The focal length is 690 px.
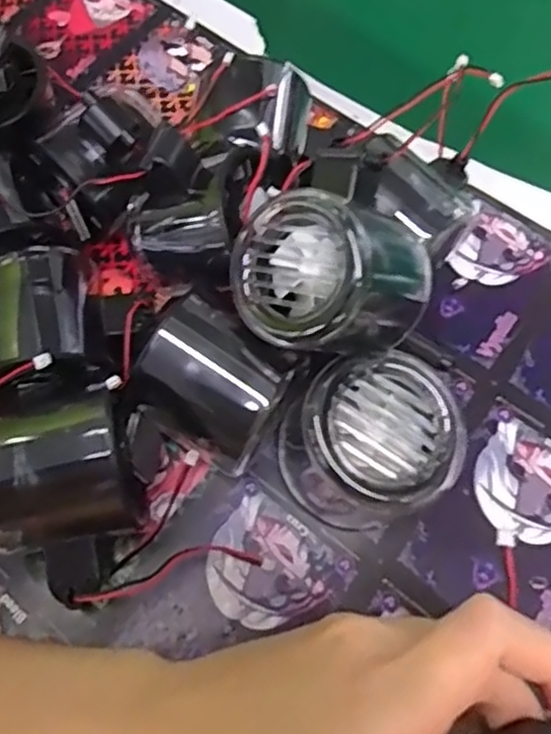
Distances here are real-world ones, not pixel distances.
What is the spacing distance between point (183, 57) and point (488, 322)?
223mm

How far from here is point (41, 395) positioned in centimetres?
26.2

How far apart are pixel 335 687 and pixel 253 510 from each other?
9.9cm

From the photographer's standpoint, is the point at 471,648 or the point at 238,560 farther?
the point at 238,560

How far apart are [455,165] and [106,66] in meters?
0.200

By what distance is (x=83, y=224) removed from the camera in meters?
0.301

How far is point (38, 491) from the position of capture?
0.830 feet

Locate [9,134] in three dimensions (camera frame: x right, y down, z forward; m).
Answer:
(-0.122, -0.106, 0.292)

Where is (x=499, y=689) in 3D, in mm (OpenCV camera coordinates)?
(63, 90, 226)

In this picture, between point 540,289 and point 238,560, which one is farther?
point 540,289

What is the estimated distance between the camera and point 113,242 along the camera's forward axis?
0.331 metres

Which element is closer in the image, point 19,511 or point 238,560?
point 19,511

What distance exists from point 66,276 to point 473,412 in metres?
0.183

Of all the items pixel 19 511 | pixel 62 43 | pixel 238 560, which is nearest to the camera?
pixel 19 511

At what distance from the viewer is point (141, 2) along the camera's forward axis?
1.245 ft

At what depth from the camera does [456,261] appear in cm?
33.5

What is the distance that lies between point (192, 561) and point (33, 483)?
74 millimetres

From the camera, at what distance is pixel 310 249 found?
244 mm

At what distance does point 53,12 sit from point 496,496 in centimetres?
34.9

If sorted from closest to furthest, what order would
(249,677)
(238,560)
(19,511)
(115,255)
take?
(249,677) < (19,511) < (238,560) < (115,255)

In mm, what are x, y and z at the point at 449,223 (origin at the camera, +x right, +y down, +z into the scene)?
(71, -60, 285)

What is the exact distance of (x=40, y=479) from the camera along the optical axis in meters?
0.254

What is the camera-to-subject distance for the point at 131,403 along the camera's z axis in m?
0.269
